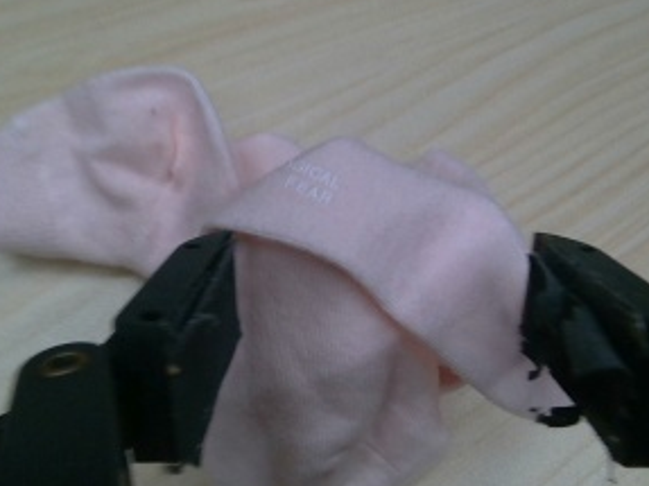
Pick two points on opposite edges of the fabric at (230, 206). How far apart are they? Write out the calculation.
Actual span ≈ 14.0 cm
Endpoints: (109, 74), (444, 441)
Span in the image = √((444 - 109)² + (441 - 74)²) = 497 px
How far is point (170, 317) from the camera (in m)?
0.07
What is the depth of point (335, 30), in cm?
19.6
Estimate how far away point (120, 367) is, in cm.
6.8
